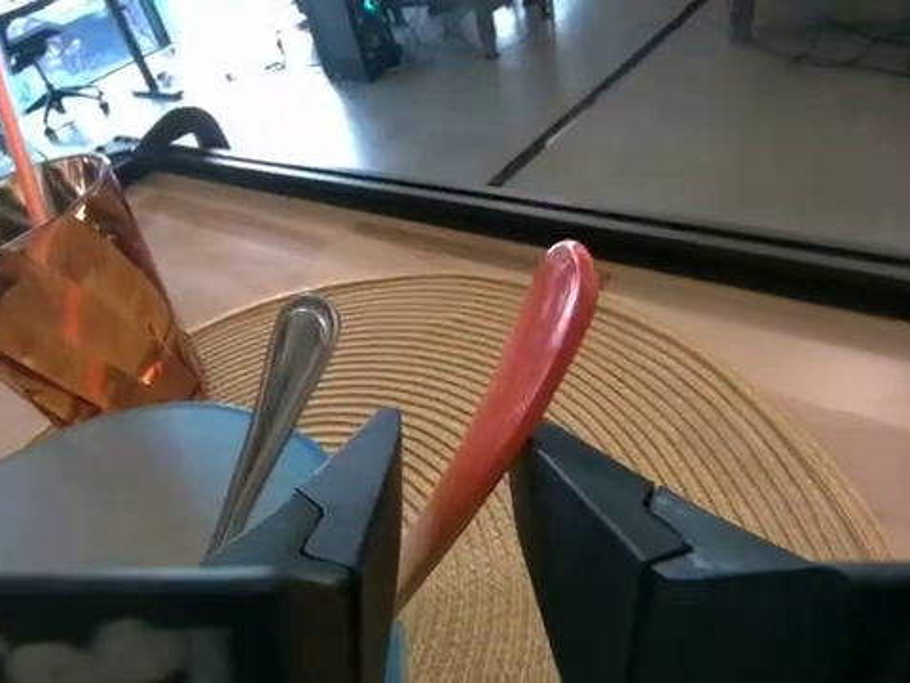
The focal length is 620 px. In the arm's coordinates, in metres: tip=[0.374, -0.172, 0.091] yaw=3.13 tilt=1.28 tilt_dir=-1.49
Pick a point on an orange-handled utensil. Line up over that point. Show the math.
Orange-handled utensil: pixel (535, 351)
Going straight down, the gripper lands: below the picture
Offset right in the picture: about 0.014 m
Offset up in the picture: about -0.002 m
Picture right, in the arm's axes = (cos(yaw), sin(yaw)) = (cos(3.13), sin(3.13)) = (-1.000, 0.012)
Picture up, in the arm's axes = (-sin(yaw), cos(yaw)) = (-0.012, -1.000)
Move = offset right * picture right + offset up * picture up = 0.014 * (-1.000, 0.012) + (-0.002) * (-0.012, -1.000) = (-0.014, 0.002) m
New position = tip + move = (0.374, -0.172) + (-0.014, 0.002) = (0.360, -0.170) m
Distance to move = sqrt((-0.014)^2 + 0.002^2) = 0.014 m
Lined up before the move (within 0.02 m)? 0.014 < 0.02, so yes
